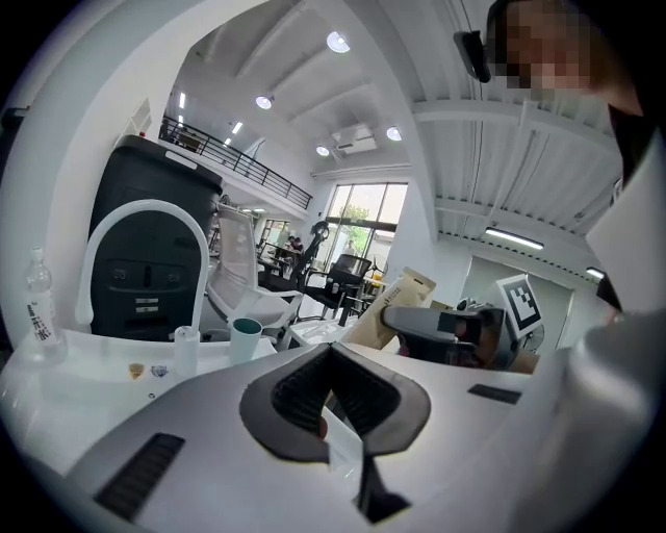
Q1. Is point <432, 173> more in the foreground than point <357, 232>? True or false?
A1. True

Q2. Which one is farther, camera-wise: point <284, 193> or point <234, 331>?
A2. point <284, 193>

Q3. depth of point <338, 202>
In m, please. Just the number.
A3. 5.79

Q4. i need the depth for point <351, 399>
In m, please. Just the number.
A4. 0.08

Q5. Is point <324, 173> nearer than 10 meters to the camera or not? True or false?
A5. True

Q6. I need the actual distance from point <338, 202> to point <284, 193>, not the on-screen one. In m, please. Just the number.
A6. 2.13

